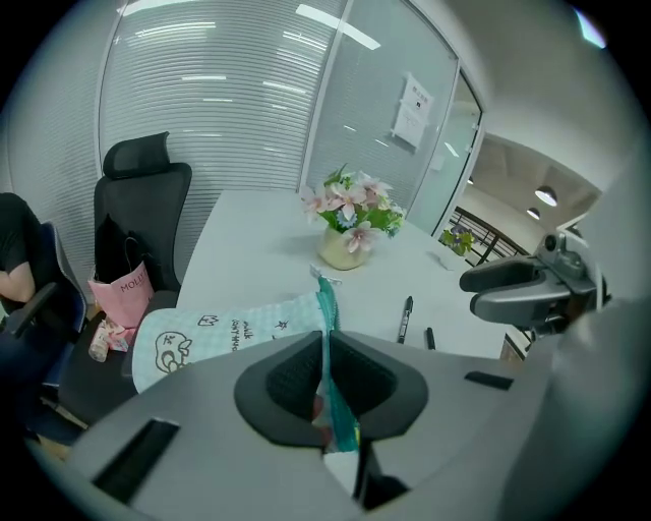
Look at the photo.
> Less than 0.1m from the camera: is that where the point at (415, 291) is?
No
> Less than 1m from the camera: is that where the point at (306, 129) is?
Yes
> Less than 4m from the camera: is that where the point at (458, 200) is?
Yes
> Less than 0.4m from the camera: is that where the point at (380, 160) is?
No
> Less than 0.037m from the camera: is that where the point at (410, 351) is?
No
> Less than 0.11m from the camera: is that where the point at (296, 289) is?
No
